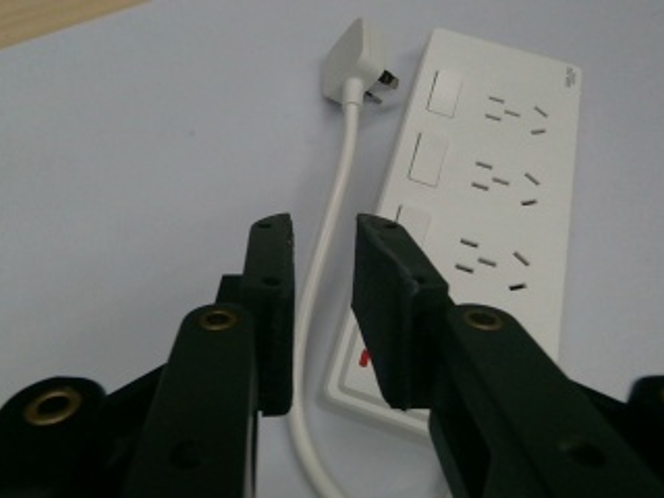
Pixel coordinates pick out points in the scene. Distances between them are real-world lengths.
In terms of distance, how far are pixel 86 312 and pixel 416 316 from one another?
16.9 centimetres

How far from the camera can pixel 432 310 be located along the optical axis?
0.271ft

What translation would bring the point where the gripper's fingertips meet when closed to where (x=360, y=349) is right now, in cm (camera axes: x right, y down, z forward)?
(1.0, 3.7, 6.4)

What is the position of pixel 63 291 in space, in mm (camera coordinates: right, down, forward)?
(-124, 20, 197)

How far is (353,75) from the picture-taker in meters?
0.235

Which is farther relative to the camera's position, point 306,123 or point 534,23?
point 534,23

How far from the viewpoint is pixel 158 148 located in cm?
23.5

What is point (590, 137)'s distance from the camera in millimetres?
267

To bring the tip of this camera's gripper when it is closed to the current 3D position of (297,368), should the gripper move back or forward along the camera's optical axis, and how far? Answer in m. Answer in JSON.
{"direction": "forward", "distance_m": 0.073}

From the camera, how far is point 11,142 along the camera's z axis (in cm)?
22.6

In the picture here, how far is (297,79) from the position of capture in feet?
0.873

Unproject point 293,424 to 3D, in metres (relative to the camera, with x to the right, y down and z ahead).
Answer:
(-0.016, 0.070, 0.178)

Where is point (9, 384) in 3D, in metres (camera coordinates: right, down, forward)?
(-0.136, 0.057, 0.177)

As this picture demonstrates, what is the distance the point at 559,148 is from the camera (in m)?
0.230

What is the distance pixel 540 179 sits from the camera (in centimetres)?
22.1

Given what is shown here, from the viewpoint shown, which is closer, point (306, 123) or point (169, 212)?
point (169, 212)

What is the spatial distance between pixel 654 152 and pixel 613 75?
5.8 cm

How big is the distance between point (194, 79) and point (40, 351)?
0.168 metres

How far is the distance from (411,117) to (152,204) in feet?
0.452

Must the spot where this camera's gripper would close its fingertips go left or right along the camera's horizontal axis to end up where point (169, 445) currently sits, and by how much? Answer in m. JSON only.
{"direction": "left", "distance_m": 0.019}

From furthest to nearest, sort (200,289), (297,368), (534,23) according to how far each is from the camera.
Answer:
(534,23)
(200,289)
(297,368)

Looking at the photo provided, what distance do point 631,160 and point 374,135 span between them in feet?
0.471

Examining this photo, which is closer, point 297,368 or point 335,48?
point 297,368

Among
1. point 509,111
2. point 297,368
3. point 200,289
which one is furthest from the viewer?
point 509,111

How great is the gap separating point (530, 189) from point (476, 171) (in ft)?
0.085

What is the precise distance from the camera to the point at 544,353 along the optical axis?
0.230 ft

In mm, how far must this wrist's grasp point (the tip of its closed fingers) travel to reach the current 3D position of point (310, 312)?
84
